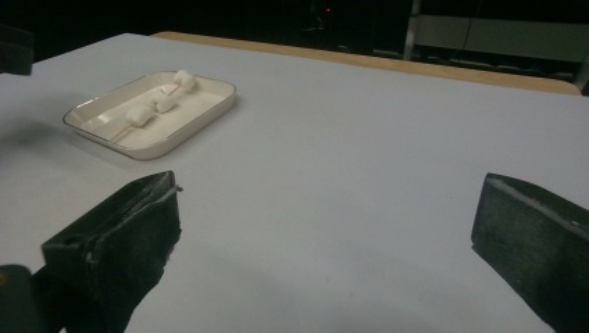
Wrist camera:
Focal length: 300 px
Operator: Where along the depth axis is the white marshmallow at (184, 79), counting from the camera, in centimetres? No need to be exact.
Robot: 40 cm
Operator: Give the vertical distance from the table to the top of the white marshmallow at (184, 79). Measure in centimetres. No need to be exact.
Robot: 2 cm
